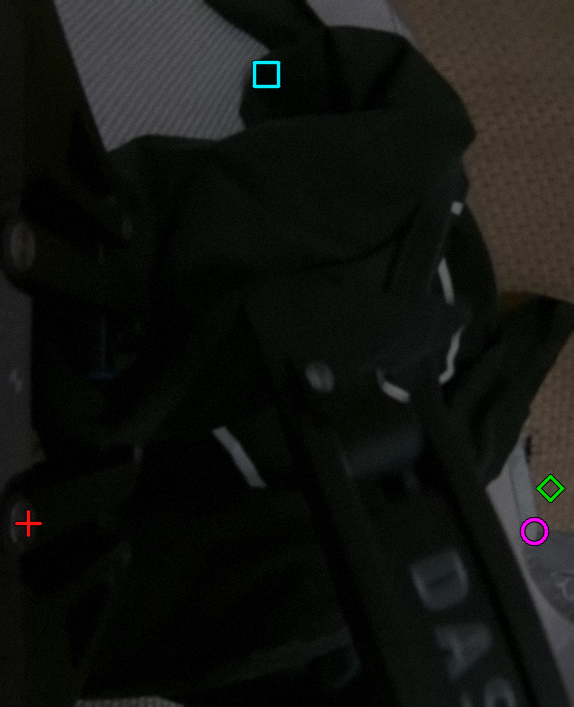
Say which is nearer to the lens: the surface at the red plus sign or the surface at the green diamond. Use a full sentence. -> When the surface at the red plus sign and the surface at the green diamond are compared by distance to the camera, the closer is the surface at the red plus sign.
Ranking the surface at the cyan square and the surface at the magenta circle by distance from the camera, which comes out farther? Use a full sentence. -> Between the surface at the cyan square and the surface at the magenta circle, the object deeper in the scene is the surface at the magenta circle.
